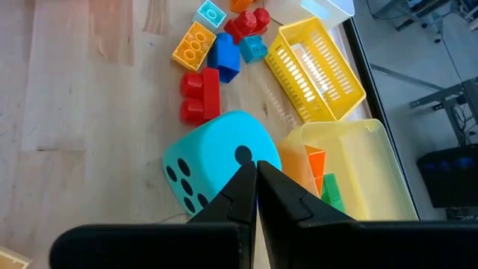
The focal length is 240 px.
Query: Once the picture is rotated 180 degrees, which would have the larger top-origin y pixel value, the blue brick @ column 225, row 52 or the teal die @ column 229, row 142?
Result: The blue brick.
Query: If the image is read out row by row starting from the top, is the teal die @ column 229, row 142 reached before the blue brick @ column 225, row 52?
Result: No.
